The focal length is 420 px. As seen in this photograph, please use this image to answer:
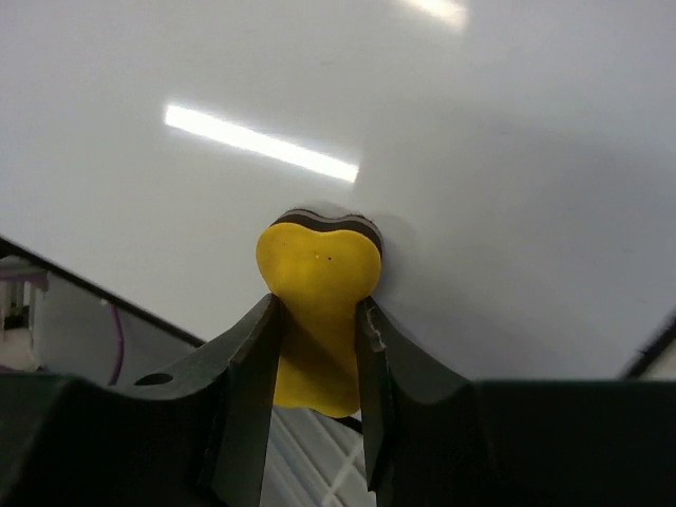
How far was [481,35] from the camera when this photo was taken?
0.517ft

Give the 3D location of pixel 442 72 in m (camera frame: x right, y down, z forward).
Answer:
(0.041, -0.074, 0.162)

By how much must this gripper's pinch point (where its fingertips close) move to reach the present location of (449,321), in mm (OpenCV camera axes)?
(56, 11, 37)

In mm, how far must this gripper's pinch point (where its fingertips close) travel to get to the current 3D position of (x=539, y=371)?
91

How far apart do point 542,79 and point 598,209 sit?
0.172 ft

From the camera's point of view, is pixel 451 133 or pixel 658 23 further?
pixel 451 133

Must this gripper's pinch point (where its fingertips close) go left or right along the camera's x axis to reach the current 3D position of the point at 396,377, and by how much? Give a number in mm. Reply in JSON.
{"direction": "right", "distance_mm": 17}

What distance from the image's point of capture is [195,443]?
5.4cm

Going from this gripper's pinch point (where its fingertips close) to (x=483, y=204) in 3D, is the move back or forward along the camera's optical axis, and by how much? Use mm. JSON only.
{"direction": "forward", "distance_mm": 21}

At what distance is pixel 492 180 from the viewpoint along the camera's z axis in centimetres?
16.7

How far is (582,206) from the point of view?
14.7cm

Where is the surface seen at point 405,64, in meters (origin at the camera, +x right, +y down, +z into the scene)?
(0.027, -0.078, 0.164)

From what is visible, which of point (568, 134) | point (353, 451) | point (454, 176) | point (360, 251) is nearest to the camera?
point (360, 251)

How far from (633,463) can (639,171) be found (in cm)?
13.7

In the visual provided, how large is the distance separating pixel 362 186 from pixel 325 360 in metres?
0.077

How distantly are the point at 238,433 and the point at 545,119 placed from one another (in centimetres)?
14.9

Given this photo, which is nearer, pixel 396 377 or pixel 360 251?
pixel 396 377

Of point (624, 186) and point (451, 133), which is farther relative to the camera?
point (451, 133)

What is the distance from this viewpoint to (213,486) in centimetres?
6.8

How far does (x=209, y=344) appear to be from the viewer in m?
0.098

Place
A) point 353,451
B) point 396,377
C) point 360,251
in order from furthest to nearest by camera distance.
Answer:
point 353,451 > point 360,251 > point 396,377

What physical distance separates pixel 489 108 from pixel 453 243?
5.6cm

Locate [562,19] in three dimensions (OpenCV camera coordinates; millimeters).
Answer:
(80, -86, 146)

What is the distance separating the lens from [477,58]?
0.159m

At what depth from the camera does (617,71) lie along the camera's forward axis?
0.137 meters

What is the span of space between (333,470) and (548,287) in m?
0.174

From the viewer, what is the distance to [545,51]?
15.1cm
